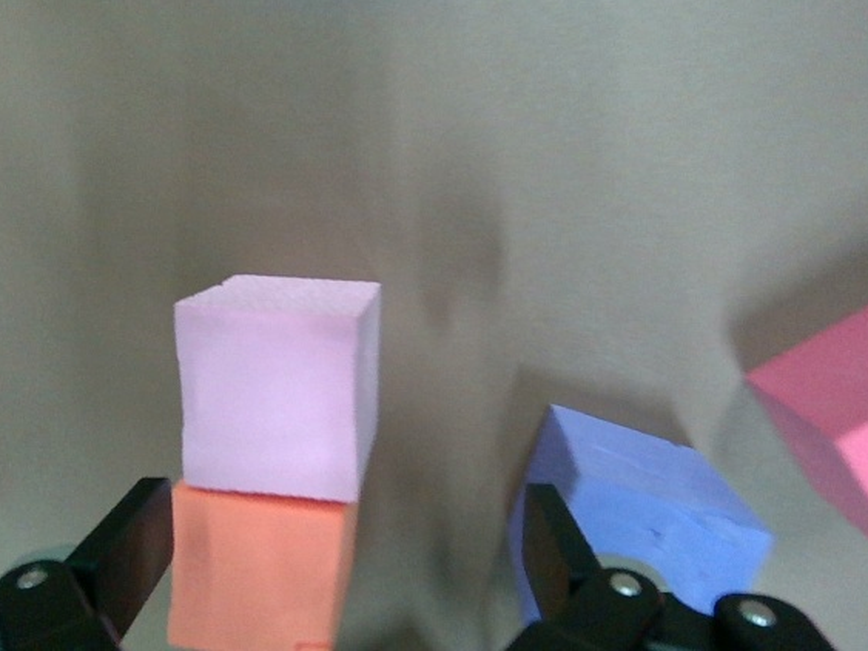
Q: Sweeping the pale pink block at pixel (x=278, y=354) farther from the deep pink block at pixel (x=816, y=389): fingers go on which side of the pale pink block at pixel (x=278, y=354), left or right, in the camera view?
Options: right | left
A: right
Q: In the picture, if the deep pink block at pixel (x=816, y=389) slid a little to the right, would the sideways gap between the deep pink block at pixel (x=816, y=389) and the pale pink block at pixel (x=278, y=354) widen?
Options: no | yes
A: yes
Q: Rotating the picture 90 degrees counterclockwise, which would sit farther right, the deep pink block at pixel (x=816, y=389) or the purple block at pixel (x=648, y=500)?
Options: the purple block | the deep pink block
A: the purple block
